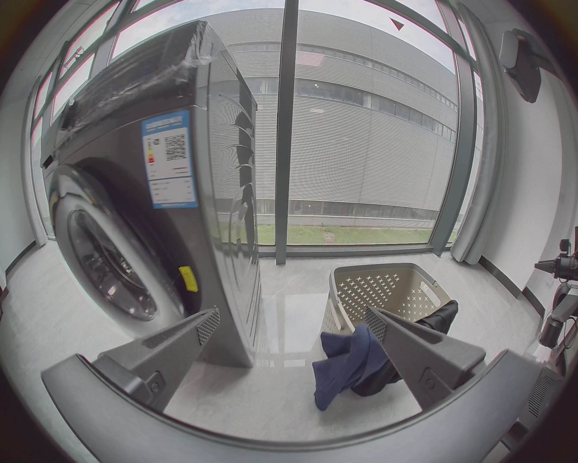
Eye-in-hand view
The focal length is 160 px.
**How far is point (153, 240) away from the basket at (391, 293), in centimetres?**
The distance is about 75.4 cm.

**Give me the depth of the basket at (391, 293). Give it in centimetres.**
Its depth is about 54.8 cm.

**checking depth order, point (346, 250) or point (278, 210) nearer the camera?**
Point (278, 210), by the look of it.

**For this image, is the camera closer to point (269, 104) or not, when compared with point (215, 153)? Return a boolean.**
False

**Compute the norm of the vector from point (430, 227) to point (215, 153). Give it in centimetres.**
~175.7 cm

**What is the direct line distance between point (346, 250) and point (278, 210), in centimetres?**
Roughly 61.3 cm in a straight line.

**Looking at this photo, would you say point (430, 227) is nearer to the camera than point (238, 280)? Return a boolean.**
False

